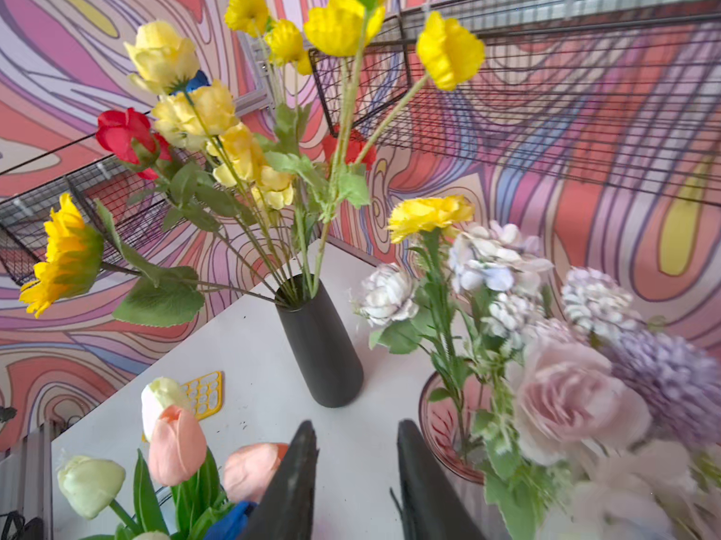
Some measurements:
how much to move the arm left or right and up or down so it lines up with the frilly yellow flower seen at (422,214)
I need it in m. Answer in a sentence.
Depth aside, aligning with the frilly yellow flower seen at (422,214) needs a move of 0.052m to the right and 0.003m up.
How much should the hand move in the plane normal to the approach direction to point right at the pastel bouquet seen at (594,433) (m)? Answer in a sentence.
In the tool frame, pointing the fingers straight at the pastel bouquet seen at (594,433) calls for a shift of 0.119m to the right and 0.056m down.
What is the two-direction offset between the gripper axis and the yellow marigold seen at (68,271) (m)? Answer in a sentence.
To center the yellow marigold seen at (68,271) on the tool axis, the gripper moves 0.230m to the left and 0.033m down.
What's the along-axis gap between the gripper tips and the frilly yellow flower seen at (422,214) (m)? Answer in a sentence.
Along the gripper's pointing direction, the frilly yellow flower seen at (422,214) lies ahead of the fingertips by 0.180m.
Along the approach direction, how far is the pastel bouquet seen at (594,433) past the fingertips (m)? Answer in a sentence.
Along the gripper's pointing direction, the pastel bouquet seen at (594,433) lies ahead of the fingertips by 0.043m.
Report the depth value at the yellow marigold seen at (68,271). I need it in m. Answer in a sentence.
The yellow marigold seen at (68,271) has a depth from the camera of 0.251m.
